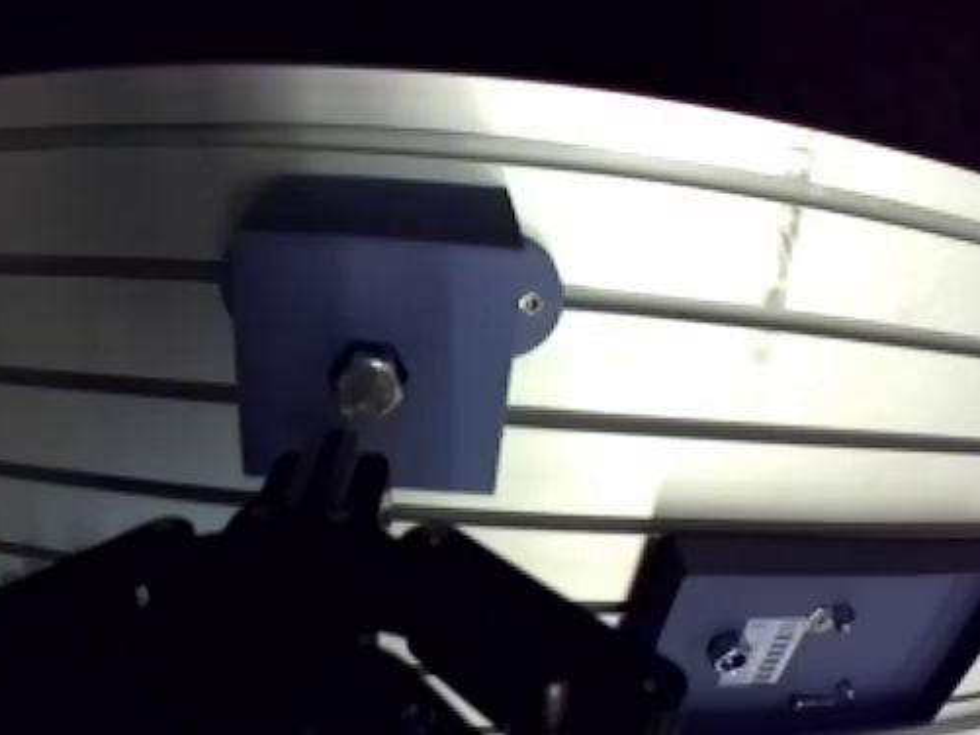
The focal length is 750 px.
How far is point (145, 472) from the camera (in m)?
0.296
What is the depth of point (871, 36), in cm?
92.9
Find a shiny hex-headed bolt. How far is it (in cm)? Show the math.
Pixel: (366, 368)
Opposite edges: (331, 382), (405, 382)
Apparent span = 405 - 331 = 74 px
Real span ≈ 1.9 cm
Depth = focal length · real span / apparent span = 750 · 1.9 / 74 = 19.3 cm
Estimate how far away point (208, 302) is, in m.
0.261
